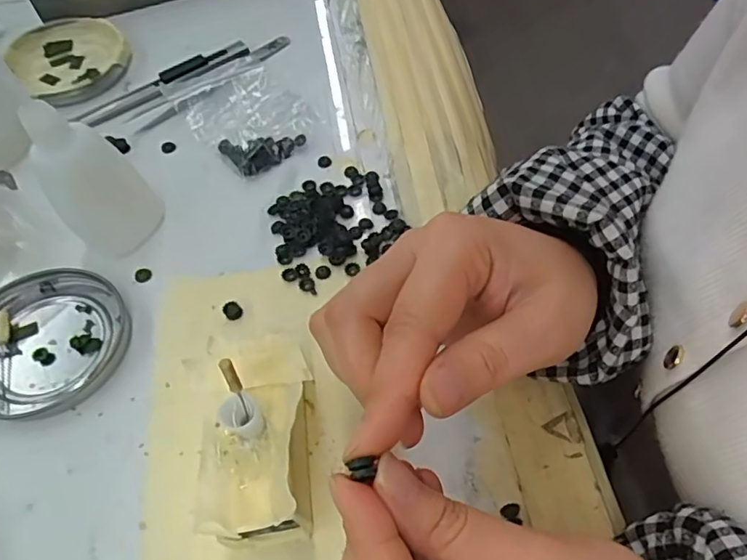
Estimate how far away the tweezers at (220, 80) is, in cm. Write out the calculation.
Edges: (133, 131), (288, 37)
Real span parallel to the image plane ≈ 11.9 cm
Apparent span = √((288 - 133)² + (131 - 37)²) = 181 px
Focal length ≈ 550 px
Distance = focal length · real span / apparent span = 550 · 11.9 / 181 = 36.2 cm
